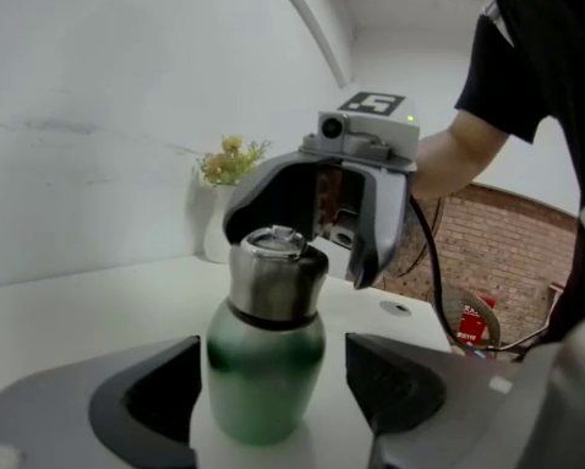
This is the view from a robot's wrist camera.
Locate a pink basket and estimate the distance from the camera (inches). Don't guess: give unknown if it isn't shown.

unknown

I want to know how far the travel cup is from the camera. Give it in inches. Don't guess: give unknown if it isn't shown.

Roughly 3.1 inches.

Distance, point (415, 271) to point (115, 164), in inches?

Around 76.1 inches, point to point.

